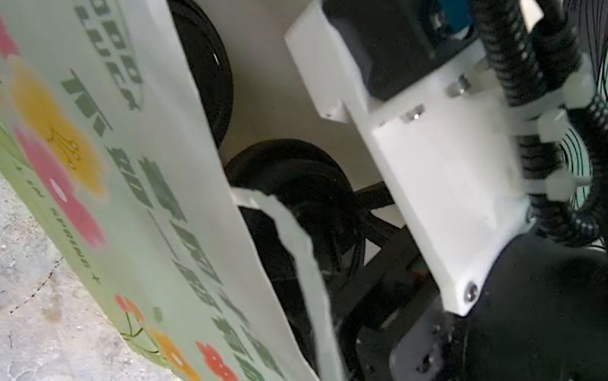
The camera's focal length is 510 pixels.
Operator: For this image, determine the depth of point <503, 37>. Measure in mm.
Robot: 105mm
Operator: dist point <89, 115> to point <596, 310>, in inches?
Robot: 6.1in
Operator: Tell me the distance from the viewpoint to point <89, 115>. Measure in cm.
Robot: 16.3cm
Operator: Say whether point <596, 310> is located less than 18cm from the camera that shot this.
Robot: yes
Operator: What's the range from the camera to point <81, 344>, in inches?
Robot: 13.8in
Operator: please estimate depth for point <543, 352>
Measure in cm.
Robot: 13.1cm
